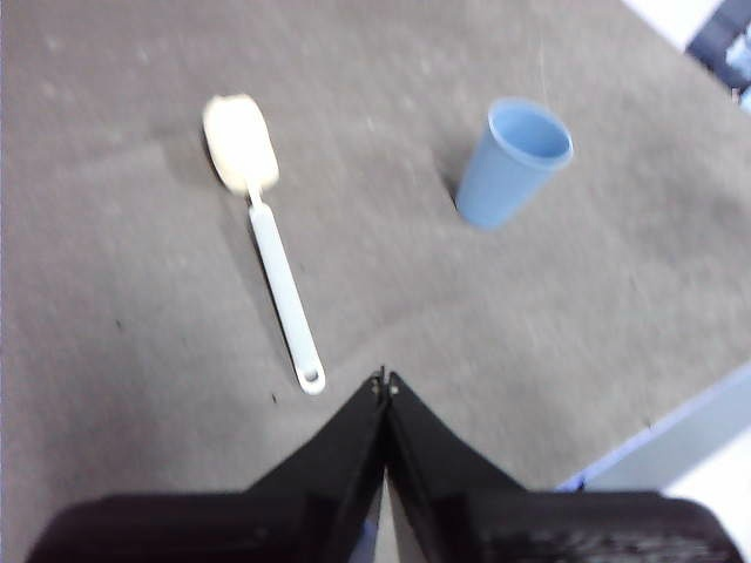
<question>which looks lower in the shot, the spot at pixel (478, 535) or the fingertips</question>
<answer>the spot at pixel (478, 535)</answer>
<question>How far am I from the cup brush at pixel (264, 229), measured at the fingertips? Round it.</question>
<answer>0.33 m</answer>
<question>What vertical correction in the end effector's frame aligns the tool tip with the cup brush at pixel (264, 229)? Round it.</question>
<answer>down by 0.04 m</answer>
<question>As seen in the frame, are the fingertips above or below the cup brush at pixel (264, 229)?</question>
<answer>below</answer>
